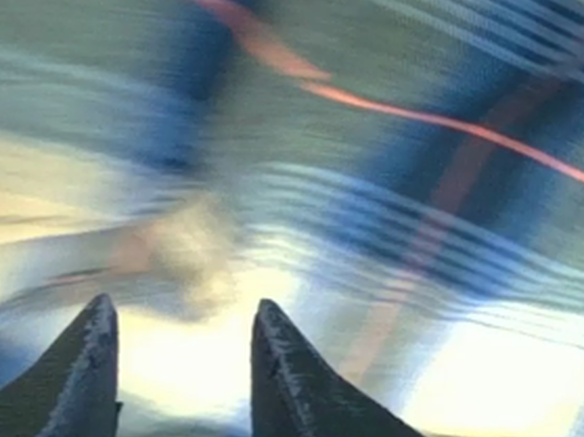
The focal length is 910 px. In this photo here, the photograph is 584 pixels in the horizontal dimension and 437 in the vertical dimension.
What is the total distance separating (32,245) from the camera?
0.215 metres

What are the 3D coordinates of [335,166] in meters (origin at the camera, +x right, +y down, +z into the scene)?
(0.010, -0.013, 0.220)

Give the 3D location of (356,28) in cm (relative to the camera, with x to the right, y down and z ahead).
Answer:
(1.4, -4.2, 20.2)

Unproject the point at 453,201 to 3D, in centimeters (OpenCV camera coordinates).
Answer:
(3.9, -0.4, 23.1)

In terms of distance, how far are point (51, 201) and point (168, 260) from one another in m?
0.033

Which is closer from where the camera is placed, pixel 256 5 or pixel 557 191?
pixel 256 5

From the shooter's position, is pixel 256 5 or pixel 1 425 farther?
pixel 256 5

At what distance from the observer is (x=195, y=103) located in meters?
0.204

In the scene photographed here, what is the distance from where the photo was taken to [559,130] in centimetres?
22.5

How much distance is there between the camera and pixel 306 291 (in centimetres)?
23.7

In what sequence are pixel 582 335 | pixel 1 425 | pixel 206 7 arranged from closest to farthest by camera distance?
pixel 1 425 < pixel 206 7 < pixel 582 335

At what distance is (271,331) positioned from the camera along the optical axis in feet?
0.431

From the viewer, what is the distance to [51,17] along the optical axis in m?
0.189

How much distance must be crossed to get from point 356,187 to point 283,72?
0.119 ft

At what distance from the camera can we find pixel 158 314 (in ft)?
0.760

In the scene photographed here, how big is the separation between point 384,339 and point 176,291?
0.195 feet

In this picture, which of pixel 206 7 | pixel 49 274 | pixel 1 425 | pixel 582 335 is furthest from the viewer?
pixel 582 335

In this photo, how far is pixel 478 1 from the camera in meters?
0.204

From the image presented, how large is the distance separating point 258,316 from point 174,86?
7.4 centimetres

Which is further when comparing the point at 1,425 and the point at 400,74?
the point at 400,74

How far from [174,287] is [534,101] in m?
0.098

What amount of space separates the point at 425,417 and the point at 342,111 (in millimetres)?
103

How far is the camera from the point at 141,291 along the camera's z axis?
0.227 metres
